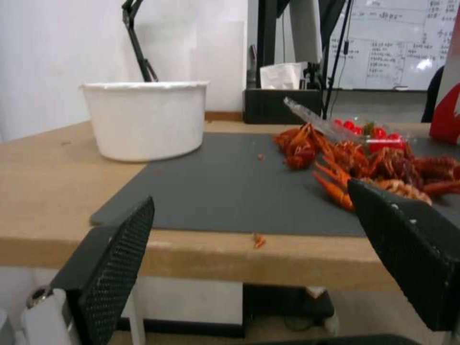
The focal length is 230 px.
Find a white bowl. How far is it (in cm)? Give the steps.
Position in the image: (144, 121)
Edge pixels: (92, 122), (203, 120)
Apparent size = √((203 − 92)² + (122 − 120)²) = 111 px
True size ≈ 17.7 cm
Distance = focal length × true size / apparent size = 230 × 17.7 / 111 = 36.7 cm
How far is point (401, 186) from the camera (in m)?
0.203
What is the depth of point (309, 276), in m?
0.171
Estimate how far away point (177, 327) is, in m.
1.032
